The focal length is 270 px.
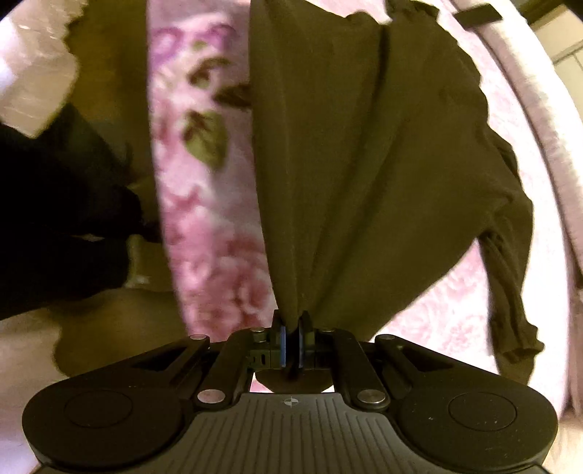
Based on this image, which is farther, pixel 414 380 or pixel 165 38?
pixel 165 38

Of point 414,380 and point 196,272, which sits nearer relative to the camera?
point 414,380

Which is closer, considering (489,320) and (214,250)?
(214,250)

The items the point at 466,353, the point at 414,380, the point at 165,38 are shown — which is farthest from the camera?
the point at 466,353

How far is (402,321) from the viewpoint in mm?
300

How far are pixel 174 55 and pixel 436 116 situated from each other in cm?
35.6

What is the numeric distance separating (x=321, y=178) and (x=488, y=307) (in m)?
0.34

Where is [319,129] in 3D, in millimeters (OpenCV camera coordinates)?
(35, -129, 262)

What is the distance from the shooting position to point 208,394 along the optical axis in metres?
0.06

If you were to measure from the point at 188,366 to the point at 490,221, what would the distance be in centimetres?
44.3

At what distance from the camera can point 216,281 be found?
255 millimetres

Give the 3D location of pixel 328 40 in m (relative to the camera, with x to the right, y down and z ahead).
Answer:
(0.049, -0.244, 0.240)

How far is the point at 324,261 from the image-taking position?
24.6cm

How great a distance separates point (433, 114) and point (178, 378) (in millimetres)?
410

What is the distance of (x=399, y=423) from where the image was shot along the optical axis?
46mm

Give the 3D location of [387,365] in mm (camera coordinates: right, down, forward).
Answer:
(31, 35, 75)

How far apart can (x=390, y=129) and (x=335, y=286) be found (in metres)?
0.20

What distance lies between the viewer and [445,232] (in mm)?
316

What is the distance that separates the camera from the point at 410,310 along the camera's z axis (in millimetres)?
303

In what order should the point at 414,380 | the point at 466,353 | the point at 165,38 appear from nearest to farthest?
the point at 414,380 < the point at 165,38 < the point at 466,353

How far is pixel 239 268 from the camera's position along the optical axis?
25.8cm

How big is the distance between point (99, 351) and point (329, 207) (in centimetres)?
80.5

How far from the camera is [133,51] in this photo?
74.4 centimetres
